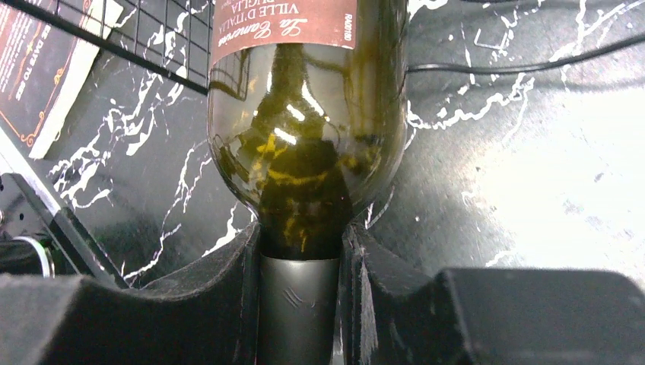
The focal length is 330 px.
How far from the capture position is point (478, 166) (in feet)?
0.517

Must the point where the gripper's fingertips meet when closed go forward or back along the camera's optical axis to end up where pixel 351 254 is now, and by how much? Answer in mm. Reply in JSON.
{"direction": "back", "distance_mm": 46}

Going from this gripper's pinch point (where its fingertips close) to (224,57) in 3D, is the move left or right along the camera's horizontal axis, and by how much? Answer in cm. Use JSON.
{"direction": "left", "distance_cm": 2.4}

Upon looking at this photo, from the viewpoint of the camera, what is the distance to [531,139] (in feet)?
0.493

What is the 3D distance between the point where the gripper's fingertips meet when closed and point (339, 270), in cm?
3.2

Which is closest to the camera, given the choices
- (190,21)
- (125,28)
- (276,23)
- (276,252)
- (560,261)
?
(276,23)

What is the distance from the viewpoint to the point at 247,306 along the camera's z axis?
100mm

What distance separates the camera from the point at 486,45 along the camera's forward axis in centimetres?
15.9

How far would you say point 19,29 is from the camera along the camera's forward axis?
28.1cm

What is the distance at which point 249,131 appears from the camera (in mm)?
103

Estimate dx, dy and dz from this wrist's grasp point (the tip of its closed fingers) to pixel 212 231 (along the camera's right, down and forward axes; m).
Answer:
(-0.063, 0.011, 0.061)

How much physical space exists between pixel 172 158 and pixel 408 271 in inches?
7.61

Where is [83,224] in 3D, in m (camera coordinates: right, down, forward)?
(-0.188, 0.030, 0.255)

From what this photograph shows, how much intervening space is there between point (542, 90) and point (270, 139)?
0.130 meters

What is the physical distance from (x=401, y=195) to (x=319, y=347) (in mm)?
86

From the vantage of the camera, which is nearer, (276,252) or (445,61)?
(276,252)

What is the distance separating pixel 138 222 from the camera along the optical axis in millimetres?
234

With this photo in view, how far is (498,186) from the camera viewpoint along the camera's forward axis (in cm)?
15.4

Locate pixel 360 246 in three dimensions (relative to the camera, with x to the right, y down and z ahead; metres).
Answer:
(0.012, 0.019, 0.103)

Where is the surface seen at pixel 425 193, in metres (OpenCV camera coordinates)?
(0.051, 0.004, 0.165)

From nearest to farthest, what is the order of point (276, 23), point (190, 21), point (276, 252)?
point (276, 23) → point (276, 252) → point (190, 21)

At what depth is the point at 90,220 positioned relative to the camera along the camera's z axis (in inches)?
9.93

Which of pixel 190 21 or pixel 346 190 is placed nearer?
pixel 346 190

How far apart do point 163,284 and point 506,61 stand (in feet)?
0.556

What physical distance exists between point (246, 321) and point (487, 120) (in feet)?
0.453

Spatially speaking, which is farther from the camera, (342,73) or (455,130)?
(455,130)

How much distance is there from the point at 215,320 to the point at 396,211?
0.389 ft
